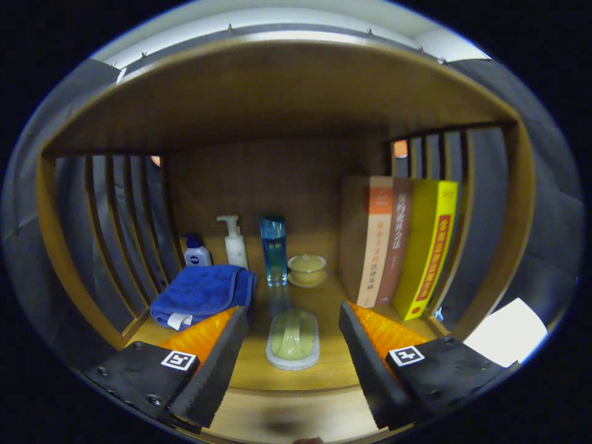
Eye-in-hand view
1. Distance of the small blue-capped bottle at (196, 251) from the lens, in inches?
18.4
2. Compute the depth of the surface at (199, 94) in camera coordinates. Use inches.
6.4
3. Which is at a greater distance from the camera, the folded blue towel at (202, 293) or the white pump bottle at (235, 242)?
white pump bottle
